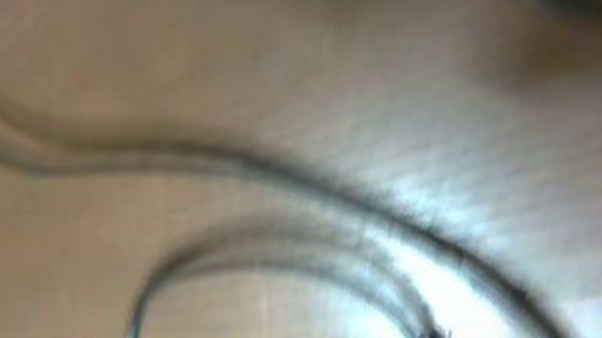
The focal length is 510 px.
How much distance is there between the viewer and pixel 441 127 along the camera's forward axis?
14.8cm

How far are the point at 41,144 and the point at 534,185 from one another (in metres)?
0.179

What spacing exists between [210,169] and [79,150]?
5.9 centimetres

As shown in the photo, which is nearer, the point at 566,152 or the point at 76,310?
the point at 566,152

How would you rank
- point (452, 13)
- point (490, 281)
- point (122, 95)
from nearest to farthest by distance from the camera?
point (452, 13)
point (490, 281)
point (122, 95)

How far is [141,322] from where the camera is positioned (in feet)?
0.718

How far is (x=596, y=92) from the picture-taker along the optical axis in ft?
0.436

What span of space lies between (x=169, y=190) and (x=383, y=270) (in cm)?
8.1

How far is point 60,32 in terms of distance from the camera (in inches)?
7.05

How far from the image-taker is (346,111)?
15.5cm

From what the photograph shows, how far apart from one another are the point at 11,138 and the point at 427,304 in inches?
6.96

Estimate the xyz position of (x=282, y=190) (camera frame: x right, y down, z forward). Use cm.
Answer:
(-0.7, 0.7, 17.1)

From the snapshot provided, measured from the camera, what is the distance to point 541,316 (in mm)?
157

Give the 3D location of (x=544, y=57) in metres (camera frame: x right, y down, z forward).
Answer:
(0.059, -0.027, 0.134)

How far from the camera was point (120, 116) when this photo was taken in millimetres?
183

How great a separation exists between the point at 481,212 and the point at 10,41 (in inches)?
6.99

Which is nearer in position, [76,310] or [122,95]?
[122,95]

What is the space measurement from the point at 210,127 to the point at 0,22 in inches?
3.73

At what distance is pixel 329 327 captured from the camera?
18.4 centimetres

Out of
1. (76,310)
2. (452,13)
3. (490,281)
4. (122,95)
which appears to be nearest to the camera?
(452,13)

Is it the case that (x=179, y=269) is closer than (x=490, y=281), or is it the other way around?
(x=490, y=281)

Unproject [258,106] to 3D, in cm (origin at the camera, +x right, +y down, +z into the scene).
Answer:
(-1.4, -2.0, 16.4)

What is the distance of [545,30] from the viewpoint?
132 millimetres
